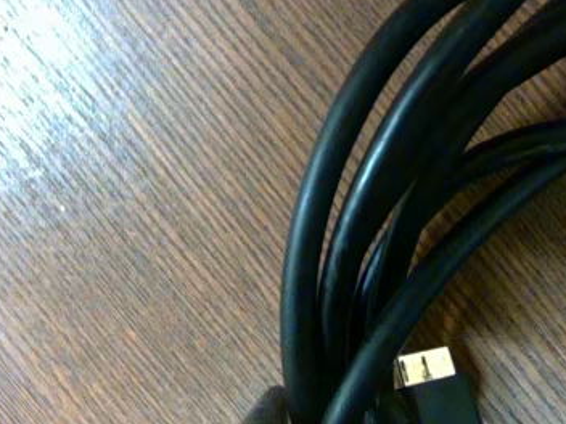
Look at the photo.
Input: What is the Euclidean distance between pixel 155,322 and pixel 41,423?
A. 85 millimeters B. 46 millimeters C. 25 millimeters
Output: B.
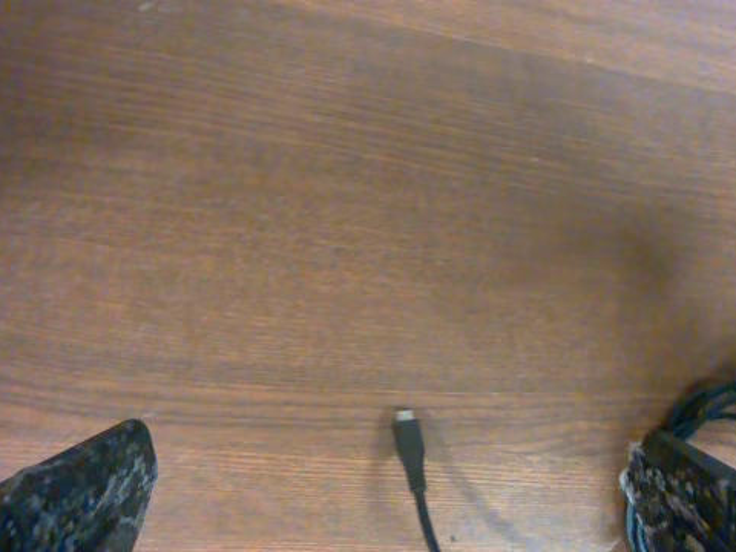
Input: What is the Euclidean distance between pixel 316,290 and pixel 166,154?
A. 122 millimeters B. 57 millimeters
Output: A.
